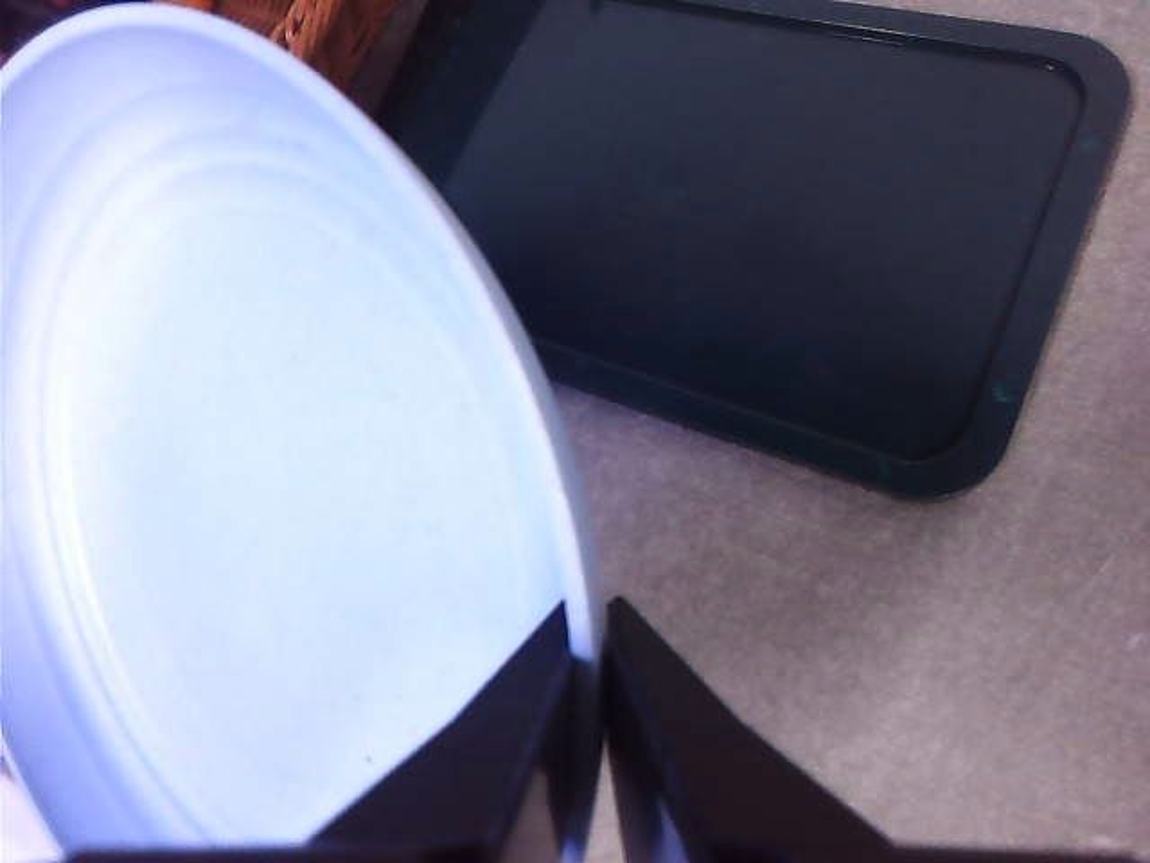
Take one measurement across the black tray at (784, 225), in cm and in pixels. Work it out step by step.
Real span ≈ 26.9 cm
Opposite edges: (401, 74), (1061, 288)
Span in pixels = √((1061 − 401)² + (288 − 74)²) = 694 px
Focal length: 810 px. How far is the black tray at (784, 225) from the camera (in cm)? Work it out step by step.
Depth = focal length × real span / span in pixels = 810 × 26.9 / 694 = 31.4 cm
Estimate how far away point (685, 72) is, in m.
0.311
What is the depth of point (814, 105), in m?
0.291
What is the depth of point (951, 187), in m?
0.271
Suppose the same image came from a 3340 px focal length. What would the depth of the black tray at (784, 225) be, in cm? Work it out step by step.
Depth = focal length × real span / span in pixels = 3340 × 26.9 / 694 = 129.5 cm
